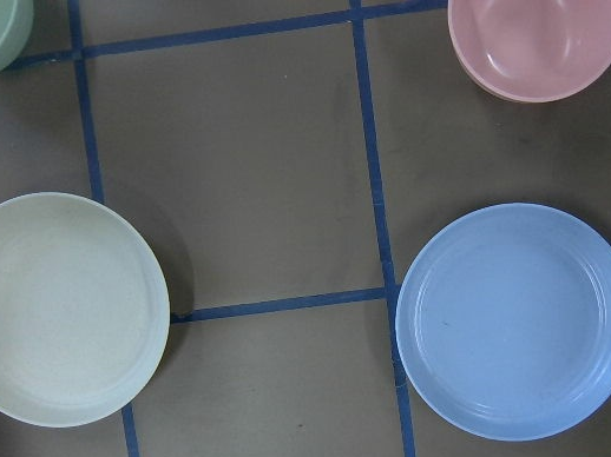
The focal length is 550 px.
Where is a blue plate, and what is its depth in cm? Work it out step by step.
Pixel: (514, 320)
Edge pixels: (516, 203), (516, 441)
Apparent size = 441 - 203 = 238 px
Physical size ≈ 20.2 cm
Distance from the camera = focal length * physical size / apparent size = 550 * 20.2 / 238 = 46.7 cm
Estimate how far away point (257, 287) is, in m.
0.49
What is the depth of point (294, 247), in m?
0.48
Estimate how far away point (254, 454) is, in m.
0.50
